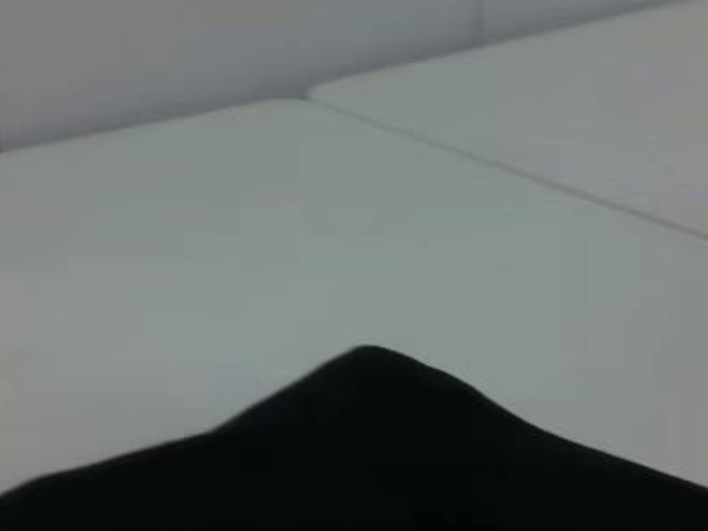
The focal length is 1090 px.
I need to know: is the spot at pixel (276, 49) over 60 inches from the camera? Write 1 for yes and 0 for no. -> 0
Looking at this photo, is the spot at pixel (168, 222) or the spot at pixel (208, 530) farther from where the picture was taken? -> The spot at pixel (168, 222).
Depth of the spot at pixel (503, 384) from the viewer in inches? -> Roughly 14.8 inches.
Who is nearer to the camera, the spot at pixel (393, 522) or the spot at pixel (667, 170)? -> The spot at pixel (393, 522).
